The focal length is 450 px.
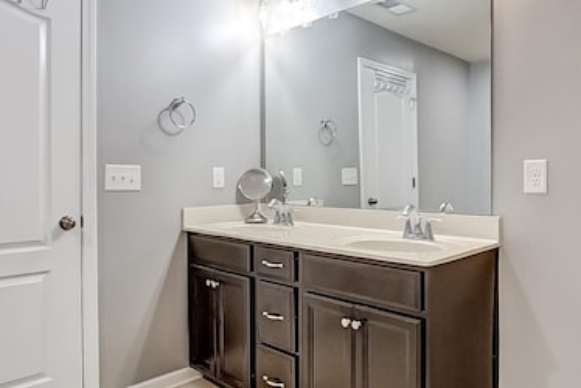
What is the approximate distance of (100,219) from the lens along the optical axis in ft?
7.38

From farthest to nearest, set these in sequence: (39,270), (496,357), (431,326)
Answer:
(39,270) > (496,357) > (431,326)

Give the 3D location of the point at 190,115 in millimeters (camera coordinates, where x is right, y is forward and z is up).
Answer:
(-542, 2550, 434)

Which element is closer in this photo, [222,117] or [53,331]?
[53,331]

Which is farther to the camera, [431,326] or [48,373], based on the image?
[48,373]

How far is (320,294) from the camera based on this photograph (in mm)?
1794

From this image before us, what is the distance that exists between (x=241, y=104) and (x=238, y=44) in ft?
1.20

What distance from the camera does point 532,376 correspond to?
167 cm

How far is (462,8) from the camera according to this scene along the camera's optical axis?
186 cm

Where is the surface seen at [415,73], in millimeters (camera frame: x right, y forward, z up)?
(600, 2091, 572)

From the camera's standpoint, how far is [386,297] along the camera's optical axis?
1550mm

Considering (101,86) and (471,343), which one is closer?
(471,343)

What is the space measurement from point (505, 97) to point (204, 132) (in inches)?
63.4

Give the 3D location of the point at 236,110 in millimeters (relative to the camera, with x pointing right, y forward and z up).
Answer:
(-312, 2765, 503)

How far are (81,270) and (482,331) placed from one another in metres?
1.79

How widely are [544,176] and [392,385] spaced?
95 centimetres

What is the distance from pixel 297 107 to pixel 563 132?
1.51 m

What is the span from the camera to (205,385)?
2.51 m

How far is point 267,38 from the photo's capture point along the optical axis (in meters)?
2.83

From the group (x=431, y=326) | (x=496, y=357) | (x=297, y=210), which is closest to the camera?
(x=431, y=326)

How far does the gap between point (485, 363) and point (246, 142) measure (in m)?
1.81

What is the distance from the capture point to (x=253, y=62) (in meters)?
2.84

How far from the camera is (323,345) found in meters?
1.79
